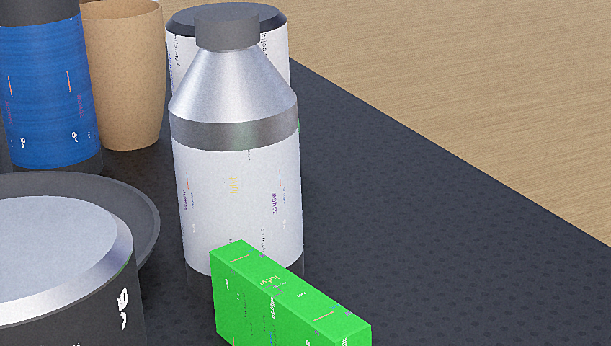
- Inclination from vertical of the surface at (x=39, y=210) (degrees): 90
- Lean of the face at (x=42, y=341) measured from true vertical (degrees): 0
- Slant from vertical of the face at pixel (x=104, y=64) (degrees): 4
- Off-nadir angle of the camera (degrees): 66
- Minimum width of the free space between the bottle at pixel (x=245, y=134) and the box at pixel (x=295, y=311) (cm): 1.3
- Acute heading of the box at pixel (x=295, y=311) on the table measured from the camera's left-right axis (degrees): 53
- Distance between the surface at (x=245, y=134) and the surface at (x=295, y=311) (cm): 9.0
